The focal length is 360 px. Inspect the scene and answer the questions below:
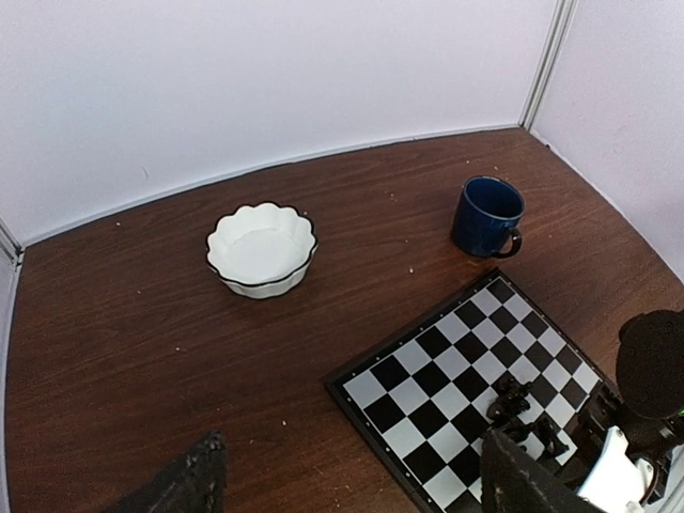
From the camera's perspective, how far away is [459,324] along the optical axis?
0.406 m

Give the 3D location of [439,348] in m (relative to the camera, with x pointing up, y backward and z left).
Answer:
(-0.091, -0.384, -0.097)

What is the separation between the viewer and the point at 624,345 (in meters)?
0.162

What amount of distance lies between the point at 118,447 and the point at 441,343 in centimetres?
37.8

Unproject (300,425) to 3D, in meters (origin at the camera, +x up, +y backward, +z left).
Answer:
(-0.160, -0.338, 0.051)

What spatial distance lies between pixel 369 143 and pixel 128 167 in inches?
17.35

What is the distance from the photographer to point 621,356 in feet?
0.530

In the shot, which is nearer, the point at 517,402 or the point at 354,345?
the point at 517,402

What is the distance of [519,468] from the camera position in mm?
69

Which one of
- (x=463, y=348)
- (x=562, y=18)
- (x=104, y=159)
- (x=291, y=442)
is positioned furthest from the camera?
(x=562, y=18)

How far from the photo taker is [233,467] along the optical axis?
0.303 metres

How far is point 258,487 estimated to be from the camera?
0.962 feet

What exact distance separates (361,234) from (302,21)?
0.340 metres

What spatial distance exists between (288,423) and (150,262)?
0.300 metres

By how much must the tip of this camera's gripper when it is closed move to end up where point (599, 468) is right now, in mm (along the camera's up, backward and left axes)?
(-78, -77, -159)

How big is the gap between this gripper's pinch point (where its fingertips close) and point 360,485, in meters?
0.262

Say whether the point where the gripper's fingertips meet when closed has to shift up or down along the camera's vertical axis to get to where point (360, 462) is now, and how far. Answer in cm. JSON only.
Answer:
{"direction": "down", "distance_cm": 13.8}

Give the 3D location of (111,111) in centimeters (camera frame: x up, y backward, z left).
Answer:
(22.9, -41.9, 35.5)

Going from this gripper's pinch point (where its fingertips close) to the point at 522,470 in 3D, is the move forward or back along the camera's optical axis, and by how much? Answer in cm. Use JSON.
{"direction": "back", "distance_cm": 2.5}

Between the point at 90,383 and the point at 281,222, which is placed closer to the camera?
the point at 90,383

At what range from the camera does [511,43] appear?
629 mm

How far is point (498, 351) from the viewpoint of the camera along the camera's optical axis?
1.261ft

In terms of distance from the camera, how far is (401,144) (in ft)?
2.219

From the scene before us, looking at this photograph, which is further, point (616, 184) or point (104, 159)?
point (616, 184)

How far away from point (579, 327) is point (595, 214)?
0.300 meters

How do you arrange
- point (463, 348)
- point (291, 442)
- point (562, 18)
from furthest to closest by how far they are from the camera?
point (562, 18), point (463, 348), point (291, 442)

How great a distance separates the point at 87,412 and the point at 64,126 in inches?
15.82
